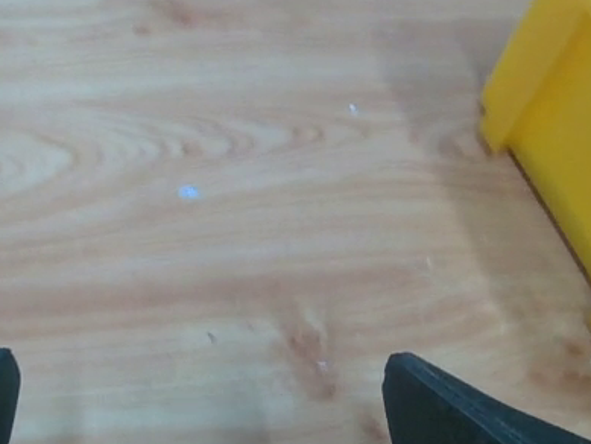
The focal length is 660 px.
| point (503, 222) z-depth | 26.1cm |
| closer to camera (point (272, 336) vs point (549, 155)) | point (272, 336) |
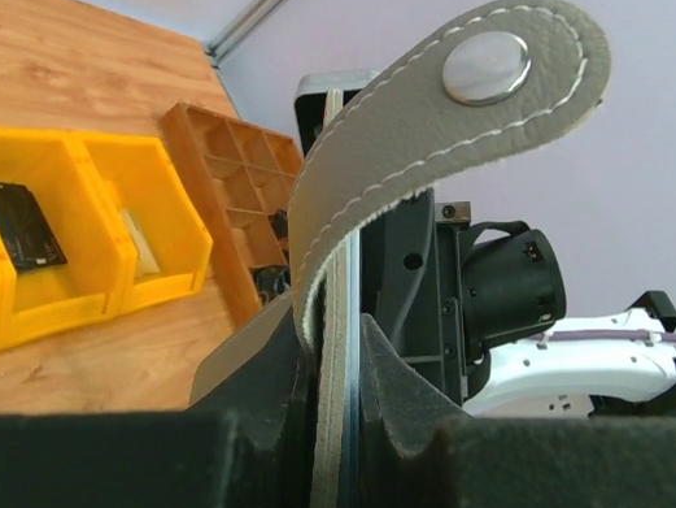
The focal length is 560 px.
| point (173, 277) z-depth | 59.6cm |
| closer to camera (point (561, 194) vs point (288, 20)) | point (561, 194) |
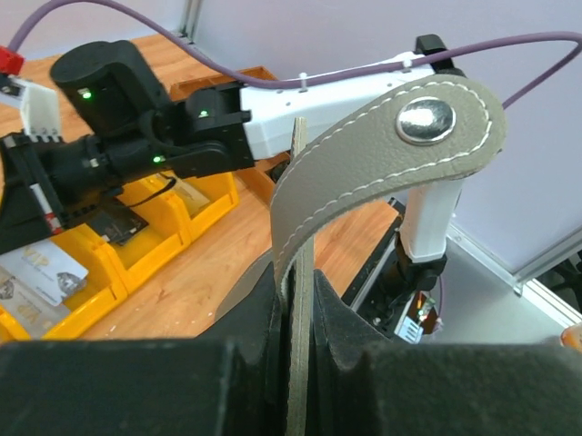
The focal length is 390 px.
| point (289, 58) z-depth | 92.8cm |
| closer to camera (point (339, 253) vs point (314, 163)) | point (314, 163) |
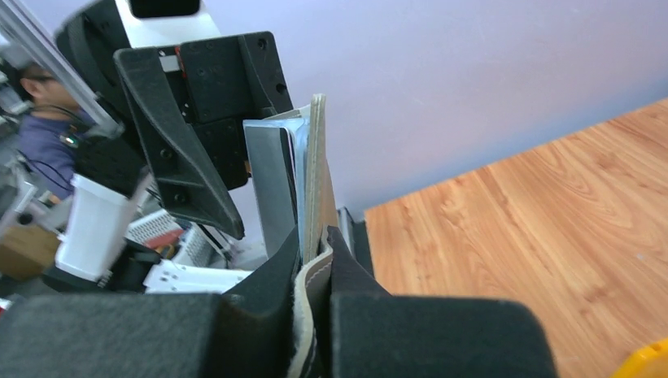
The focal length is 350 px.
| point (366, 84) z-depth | 62.8cm |
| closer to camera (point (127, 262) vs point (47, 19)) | point (127, 262) |
